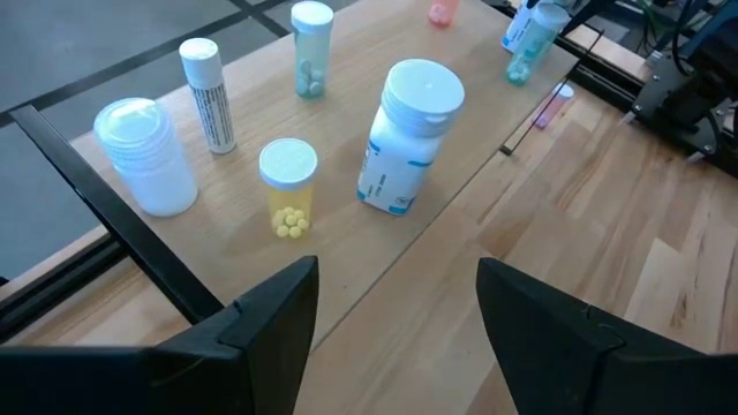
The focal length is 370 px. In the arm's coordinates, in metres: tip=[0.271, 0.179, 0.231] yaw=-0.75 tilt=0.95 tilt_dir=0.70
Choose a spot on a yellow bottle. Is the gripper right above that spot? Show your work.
Yellow bottle: pixel (288, 189)
Where the gripper would land: (339, 394)
Offset right in the picture ≈ -0.042 m
Offset up in the picture ≈ 0.058 m
Picture right, in the arm's axes = (cos(yaw), sin(yaw)) = (cos(-0.75), sin(-0.75)) = (0.732, -0.682)
Picture up, in the arm's axes = (-sin(yaw), cos(yaw)) = (0.682, 0.732)
Move = offset right × picture right + offset up × picture up = -0.042 × (0.732, -0.682) + 0.058 × (0.682, 0.732) = (0.009, 0.071) m
New position = tip + move = (0.271, 0.179) + (0.009, 0.071) = (0.280, 0.250) m
Distance to move = √(0.009² + 0.071²) = 0.072 m
Lined up (within 0.02 m)? 0.072 ≥ 0.02, so no
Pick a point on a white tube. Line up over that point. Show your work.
White tube: pixel (208, 98)
Where the gripper would land: (339, 394)
Offset right in the picture ≈ -0.092 m
Offset up in the picture ≈ 0.116 m
Picture right, in the arm's axes = (cos(yaw), sin(yaw)) = (cos(-0.75), sin(-0.75)) = (0.732, -0.682)
Picture up, in the arm's axes = (-sin(yaw), cos(yaw)) = (0.682, 0.732)
Move = offset right × picture right + offset up × picture up = -0.092 × (0.732, -0.682) + 0.116 × (0.682, 0.732) = (0.012, 0.148) m
New position = tip + move = (0.271, 0.179) + (0.012, 0.148) = (0.283, 0.327) m
Distance to move = √(0.012² + 0.148²) = 0.148 m
Lined up already (within 0.02 m)? 0.148 ≥ 0.02, so no
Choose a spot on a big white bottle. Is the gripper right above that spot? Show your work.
Big white bottle: pixel (406, 137)
Where the gripper would land: (339, 394)
Offset right in the picture ≈ 0.012 m
Offset up in the picture ≈ 0.087 m
Picture right, in the arm's axes = (cos(yaw), sin(yaw)) = (cos(-0.75), sin(-0.75)) = (0.732, -0.682)
Picture up, in the arm's axes = (-sin(yaw), cos(yaw)) = (0.682, 0.732)
Move = offset right × picture right + offset up × picture up = 0.012 × (0.732, -0.682) + 0.087 × (0.682, 0.732) = (0.068, 0.055) m
New position = tip + move = (0.271, 0.179) + (0.068, 0.055) = (0.339, 0.234) m
Distance to move = √(0.068² + 0.055²) = 0.087 m
Lined up (within 0.02 m)? 0.087 ≥ 0.02, so no
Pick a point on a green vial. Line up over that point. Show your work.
Green vial: pixel (308, 48)
Where the gripper would land: (339, 394)
Offset right in the picture ≈ -0.043 m
Offset up in the picture ≈ 0.180 m
Picture right, in the arm's axes = (cos(yaw), sin(yaw)) = (cos(-0.75), sin(-0.75)) = (0.732, -0.682)
Picture up, in the arm's axes = (-sin(yaw), cos(yaw)) = (0.682, 0.732)
Move = offset right × picture right + offset up × picture up = -0.043 × (0.732, -0.682) + 0.180 × (0.682, 0.732) = (0.091, 0.161) m
New position = tip + move = (0.271, 0.179) + (0.091, 0.161) = (0.362, 0.340) m
Distance to move = √(0.091² + 0.161²) = 0.185 m
Lined up already (within 0.02 m)? 0.185 ≥ 0.02, so no
